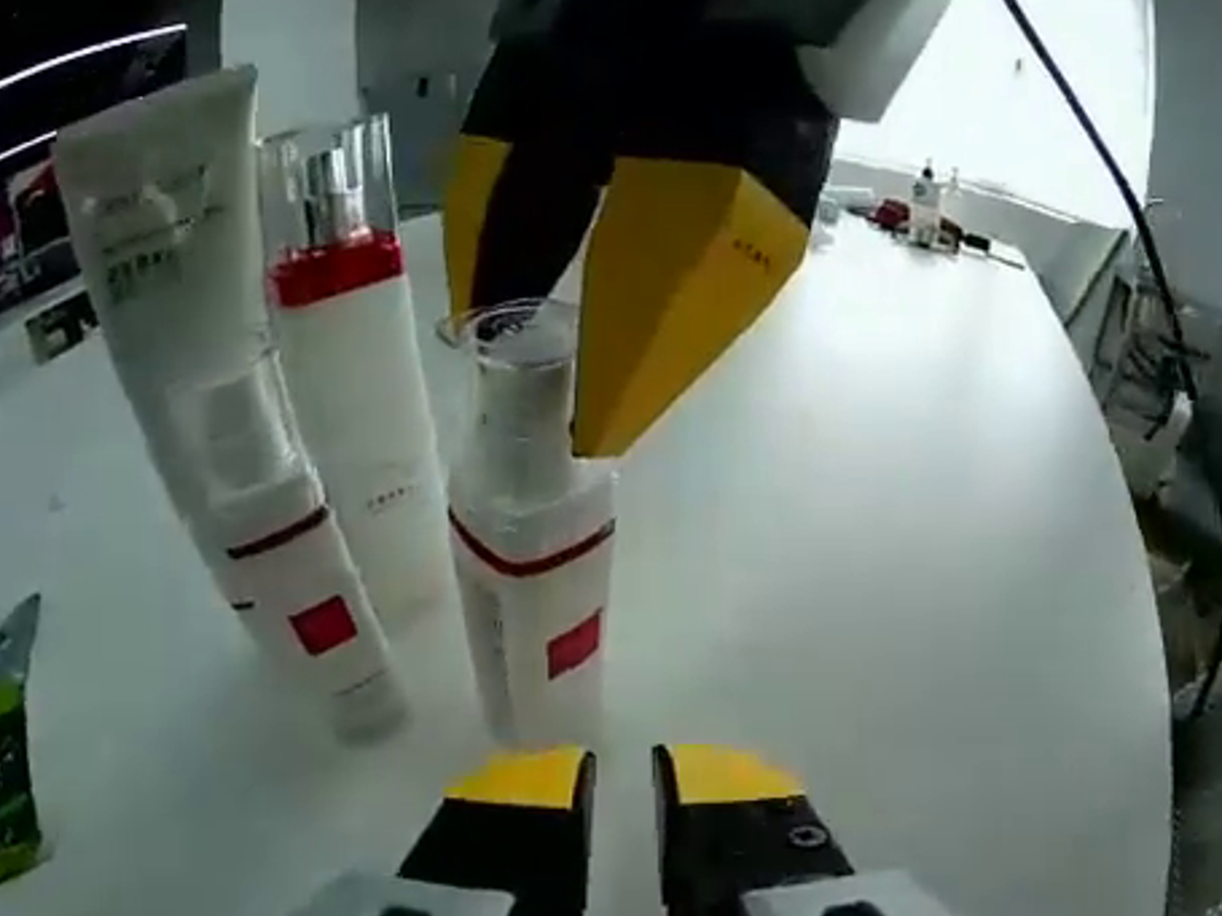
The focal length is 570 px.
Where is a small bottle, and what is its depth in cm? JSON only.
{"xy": [527, 506], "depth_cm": 9.6}
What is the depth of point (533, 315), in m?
0.099
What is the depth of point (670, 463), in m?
0.275
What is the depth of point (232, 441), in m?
0.095
